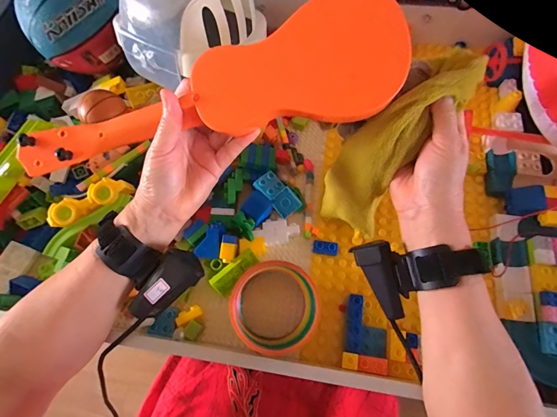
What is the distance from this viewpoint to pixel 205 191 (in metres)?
0.321

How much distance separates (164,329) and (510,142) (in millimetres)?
526

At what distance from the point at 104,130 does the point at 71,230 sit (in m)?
0.165

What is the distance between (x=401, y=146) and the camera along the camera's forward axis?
0.287m

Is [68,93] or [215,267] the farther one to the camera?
[68,93]

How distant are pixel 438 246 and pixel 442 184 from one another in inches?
2.13

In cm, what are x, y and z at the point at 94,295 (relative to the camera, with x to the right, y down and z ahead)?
(-17.0, 8.1, 29.7)

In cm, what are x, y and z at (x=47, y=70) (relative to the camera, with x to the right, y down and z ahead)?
(-37.9, -22.6, 52.7)

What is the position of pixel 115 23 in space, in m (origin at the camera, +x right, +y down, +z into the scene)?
(-0.208, -0.237, 0.411)

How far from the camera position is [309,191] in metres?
0.453

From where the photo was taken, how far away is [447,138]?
281 millimetres

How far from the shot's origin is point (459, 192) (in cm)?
28.0

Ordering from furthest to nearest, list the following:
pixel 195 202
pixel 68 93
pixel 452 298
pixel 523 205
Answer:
1. pixel 68 93
2. pixel 523 205
3. pixel 195 202
4. pixel 452 298

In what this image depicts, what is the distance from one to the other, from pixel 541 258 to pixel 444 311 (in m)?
0.192

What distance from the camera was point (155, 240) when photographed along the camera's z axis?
31.5cm

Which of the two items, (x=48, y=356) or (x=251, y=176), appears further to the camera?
(x=251, y=176)

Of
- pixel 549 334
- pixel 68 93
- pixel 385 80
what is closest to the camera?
pixel 385 80

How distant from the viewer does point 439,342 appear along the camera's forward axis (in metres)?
0.275

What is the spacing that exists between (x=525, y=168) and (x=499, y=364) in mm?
299

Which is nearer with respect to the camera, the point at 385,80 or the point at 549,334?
the point at 385,80

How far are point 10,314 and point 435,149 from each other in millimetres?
411

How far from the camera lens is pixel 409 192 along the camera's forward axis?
0.295m

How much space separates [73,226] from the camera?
40.4 cm
